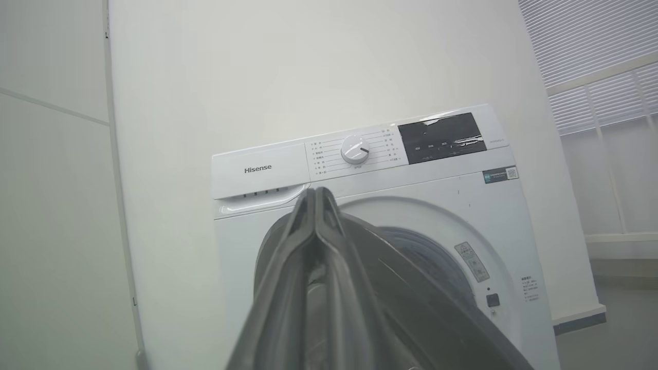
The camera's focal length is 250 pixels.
Less than 30 in between the lens and the surface at (189, 189)? Answer yes or no. -> no
Would you say the surface at (555, 148) sits under 71 in away from the camera? Answer yes or no. -> yes
Give me the depth of the surface at (561, 93). (Unit: inches) Round it. -> 55 in
Range to the surface at (532, 116) in inches? Round it. -> 42 in
Can you tell how far the surface at (266, 33) is from the camera in inches? Round it. -> 46 in
Tell me how far into the scene the surface at (132, 257) sits, measured from the camera. (Unit: inches) Round it. -> 44 in
What's the depth of the surface at (99, 188) in this frame in inches? Round it. -> 40 in
Determine the distance from the surface at (99, 188) to the surface at (555, 148). (Unit: inches) Round it. -> 76 in
